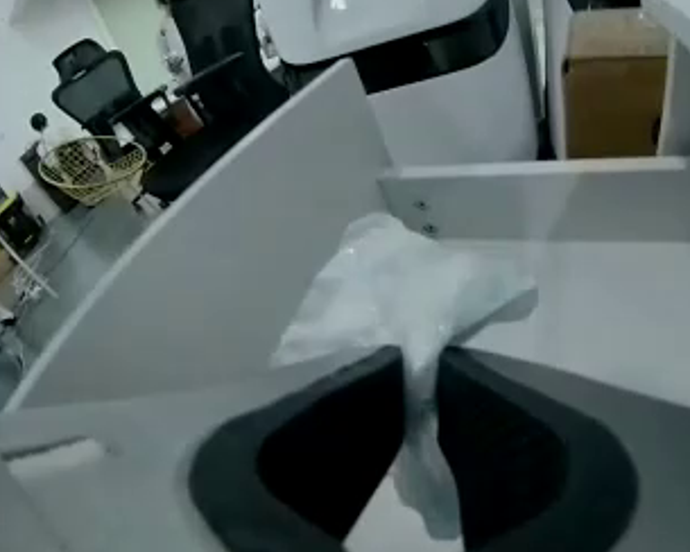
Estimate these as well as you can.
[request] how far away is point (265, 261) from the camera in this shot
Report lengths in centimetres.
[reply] 22 centimetres
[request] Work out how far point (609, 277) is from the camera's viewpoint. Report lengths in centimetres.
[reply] 23 centimetres
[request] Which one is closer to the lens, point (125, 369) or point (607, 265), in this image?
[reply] Point (125, 369)
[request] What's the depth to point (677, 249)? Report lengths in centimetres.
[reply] 21 centimetres
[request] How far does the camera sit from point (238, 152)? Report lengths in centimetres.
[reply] 19 centimetres
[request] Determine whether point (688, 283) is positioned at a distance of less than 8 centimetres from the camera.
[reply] No
